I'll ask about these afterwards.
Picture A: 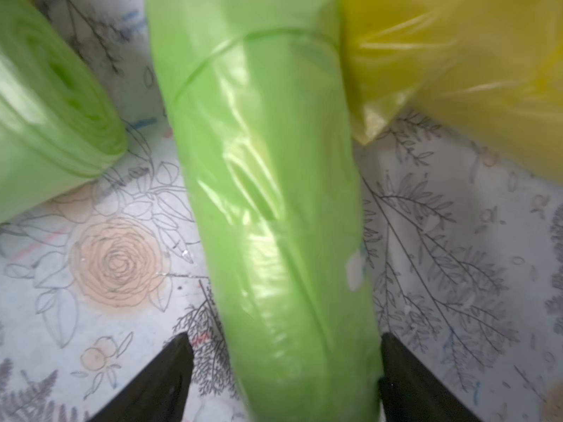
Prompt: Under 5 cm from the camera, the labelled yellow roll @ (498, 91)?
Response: no

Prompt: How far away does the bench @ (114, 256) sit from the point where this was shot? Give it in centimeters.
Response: Estimated at 10.3 cm.

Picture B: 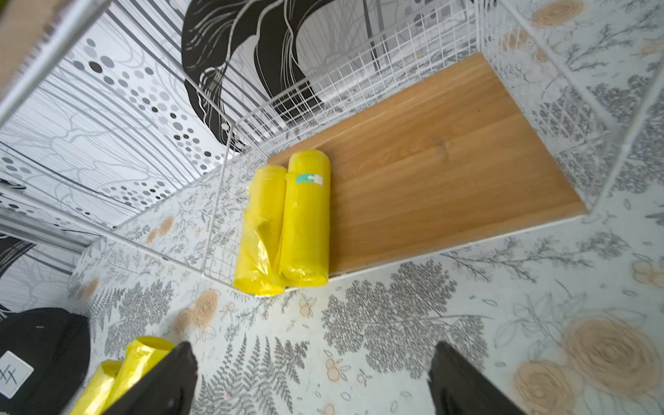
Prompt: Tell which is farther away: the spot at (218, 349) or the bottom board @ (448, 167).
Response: It's the spot at (218, 349).

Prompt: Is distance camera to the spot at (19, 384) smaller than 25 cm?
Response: no

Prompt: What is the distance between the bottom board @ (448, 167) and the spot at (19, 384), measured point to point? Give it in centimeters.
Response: About 67.0 cm.

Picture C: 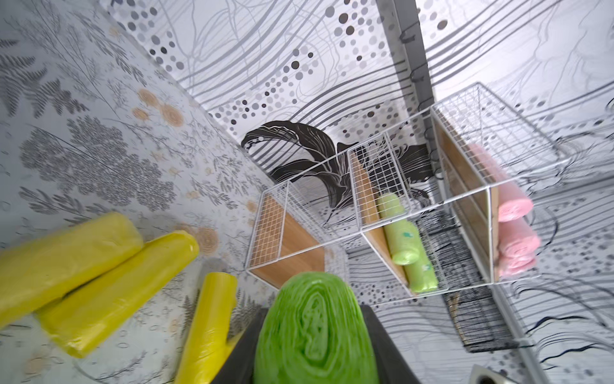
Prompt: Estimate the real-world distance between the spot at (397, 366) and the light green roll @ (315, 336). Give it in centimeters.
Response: 2.5 cm or so.

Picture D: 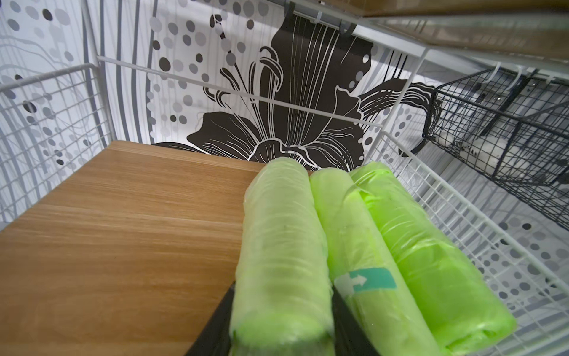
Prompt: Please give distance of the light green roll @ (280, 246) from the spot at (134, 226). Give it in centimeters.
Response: Just about 12.1 cm.

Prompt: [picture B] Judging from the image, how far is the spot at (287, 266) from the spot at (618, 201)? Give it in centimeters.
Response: Roughly 24.2 cm in a straight line.

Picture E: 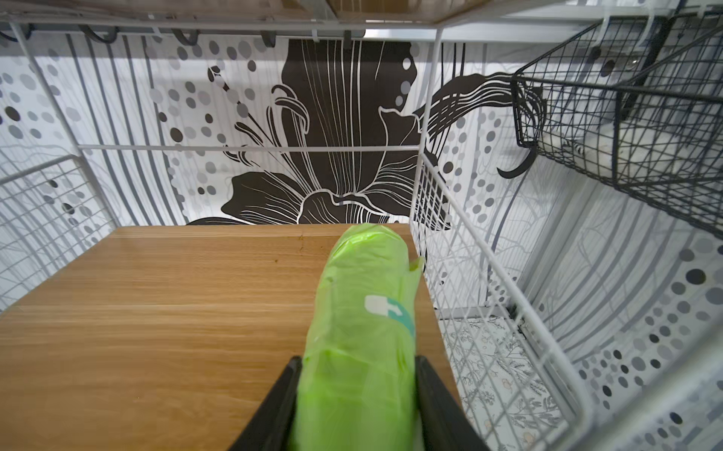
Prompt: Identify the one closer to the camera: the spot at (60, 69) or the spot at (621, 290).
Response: The spot at (60, 69) is closest.

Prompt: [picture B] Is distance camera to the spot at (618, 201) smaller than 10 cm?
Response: no

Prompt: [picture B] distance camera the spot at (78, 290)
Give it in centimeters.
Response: Maybe 52.2 cm.

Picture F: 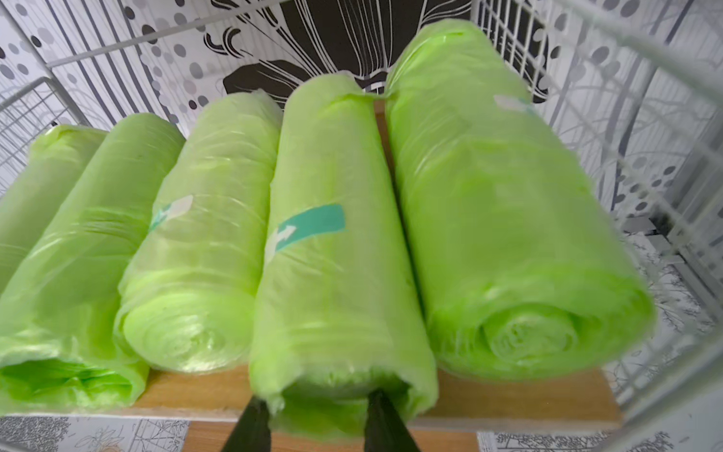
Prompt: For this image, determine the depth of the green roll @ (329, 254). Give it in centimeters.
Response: It's roughly 8.3 cm from the lens.

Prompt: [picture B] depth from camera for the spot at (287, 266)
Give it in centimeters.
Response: I'd say 22.8 cm.

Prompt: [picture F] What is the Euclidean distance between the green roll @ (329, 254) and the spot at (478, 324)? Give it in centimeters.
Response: I get 3.9 cm.

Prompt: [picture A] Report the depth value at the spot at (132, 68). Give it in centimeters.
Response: Around 9.5 cm.

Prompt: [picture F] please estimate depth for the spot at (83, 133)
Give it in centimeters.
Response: 18.0 cm, roughly.

